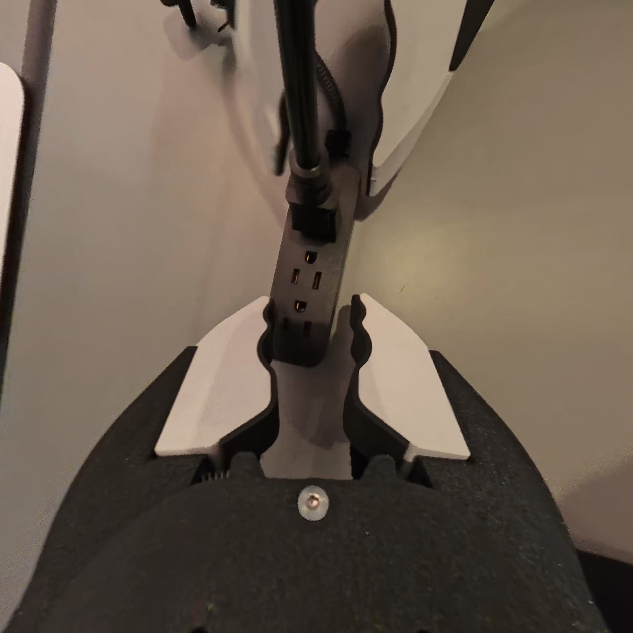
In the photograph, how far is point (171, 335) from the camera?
0.19 meters

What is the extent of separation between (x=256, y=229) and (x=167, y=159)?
3.30 inches

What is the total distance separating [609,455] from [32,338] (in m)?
0.40

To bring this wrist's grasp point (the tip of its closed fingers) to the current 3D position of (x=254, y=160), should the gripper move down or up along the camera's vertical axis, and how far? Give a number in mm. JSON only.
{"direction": "up", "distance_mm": 98}

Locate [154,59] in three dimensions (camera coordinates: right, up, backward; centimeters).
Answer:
(-11.5, 18.2, -18.8)

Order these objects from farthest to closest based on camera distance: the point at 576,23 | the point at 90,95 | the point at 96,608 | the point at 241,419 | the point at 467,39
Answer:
1. the point at 90,95
2. the point at 576,23
3. the point at 467,39
4. the point at 241,419
5. the point at 96,608

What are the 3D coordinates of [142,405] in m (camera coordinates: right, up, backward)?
(-0.047, -0.024, -0.071)

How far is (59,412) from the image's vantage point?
20.7 cm

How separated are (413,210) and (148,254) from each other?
0.612ft

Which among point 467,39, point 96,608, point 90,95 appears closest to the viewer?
point 96,608

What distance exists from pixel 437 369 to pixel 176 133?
22.5 centimetres

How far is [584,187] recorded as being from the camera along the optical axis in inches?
6.09

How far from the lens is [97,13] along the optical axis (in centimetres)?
19.2

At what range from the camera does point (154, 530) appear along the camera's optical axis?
0.149 ft

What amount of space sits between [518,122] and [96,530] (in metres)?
0.25

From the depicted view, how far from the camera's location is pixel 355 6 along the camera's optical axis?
0.553ft

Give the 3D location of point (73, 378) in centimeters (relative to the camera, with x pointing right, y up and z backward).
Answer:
(-18.7, -4.8, -20.4)

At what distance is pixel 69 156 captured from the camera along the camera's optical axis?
0.654 feet

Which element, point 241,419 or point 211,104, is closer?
point 241,419

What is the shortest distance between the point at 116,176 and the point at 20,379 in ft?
0.58

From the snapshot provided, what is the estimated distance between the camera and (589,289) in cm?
15.6

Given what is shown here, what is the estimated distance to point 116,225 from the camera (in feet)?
0.64

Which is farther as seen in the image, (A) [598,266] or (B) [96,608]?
(A) [598,266]

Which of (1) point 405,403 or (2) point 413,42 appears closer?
(1) point 405,403

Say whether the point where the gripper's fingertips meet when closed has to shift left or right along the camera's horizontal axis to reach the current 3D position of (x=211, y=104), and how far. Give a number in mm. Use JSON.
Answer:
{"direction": "left", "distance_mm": 71}

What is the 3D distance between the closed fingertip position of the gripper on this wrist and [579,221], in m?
0.16

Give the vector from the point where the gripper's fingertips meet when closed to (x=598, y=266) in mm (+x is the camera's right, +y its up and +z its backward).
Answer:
(165, 21, -11)
